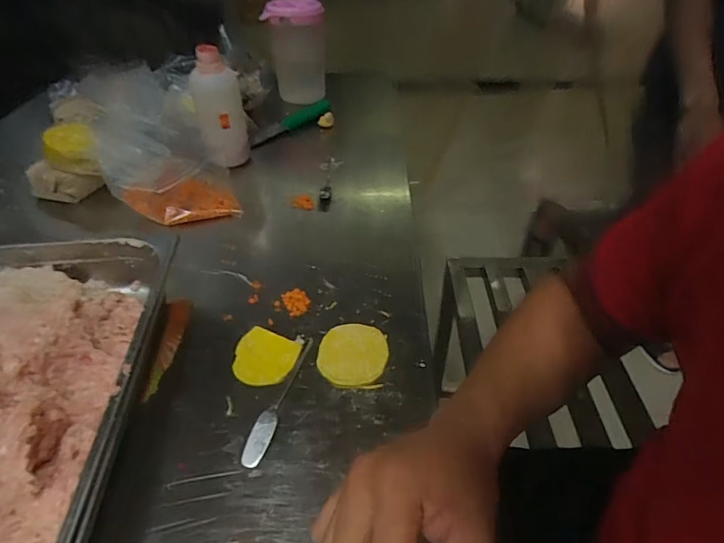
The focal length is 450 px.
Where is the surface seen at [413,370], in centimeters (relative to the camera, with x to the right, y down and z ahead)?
(5.2, 10.1, 46.3)

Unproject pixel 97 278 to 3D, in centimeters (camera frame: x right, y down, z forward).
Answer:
(-30.7, 0.8, 53.4)

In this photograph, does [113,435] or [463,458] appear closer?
[463,458]

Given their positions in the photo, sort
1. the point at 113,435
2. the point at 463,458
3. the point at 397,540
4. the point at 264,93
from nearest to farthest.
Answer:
the point at 397,540
the point at 463,458
the point at 113,435
the point at 264,93

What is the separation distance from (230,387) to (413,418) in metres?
0.18

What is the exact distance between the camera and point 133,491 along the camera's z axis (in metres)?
0.37

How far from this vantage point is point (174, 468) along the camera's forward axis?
0.39 meters

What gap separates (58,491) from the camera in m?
0.32

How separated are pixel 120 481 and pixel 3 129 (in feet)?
3.69

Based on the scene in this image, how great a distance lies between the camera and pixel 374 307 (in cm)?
52.4

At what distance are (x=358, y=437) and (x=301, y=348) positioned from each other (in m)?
0.11

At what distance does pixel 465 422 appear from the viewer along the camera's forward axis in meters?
0.31

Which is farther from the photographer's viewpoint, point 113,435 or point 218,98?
point 218,98

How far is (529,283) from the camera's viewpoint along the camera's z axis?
0.94 metres

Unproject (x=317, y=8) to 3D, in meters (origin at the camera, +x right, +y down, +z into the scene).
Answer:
(-0.087, -0.514, 0.870)

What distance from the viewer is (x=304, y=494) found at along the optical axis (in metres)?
0.38

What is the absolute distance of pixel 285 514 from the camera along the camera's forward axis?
14.33 inches

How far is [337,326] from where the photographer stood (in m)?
0.50

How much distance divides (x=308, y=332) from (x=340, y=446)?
13.2cm

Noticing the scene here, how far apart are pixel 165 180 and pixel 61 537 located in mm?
445

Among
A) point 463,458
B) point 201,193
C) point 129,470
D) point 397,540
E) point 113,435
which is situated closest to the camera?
point 397,540

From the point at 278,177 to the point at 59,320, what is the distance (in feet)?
2.07
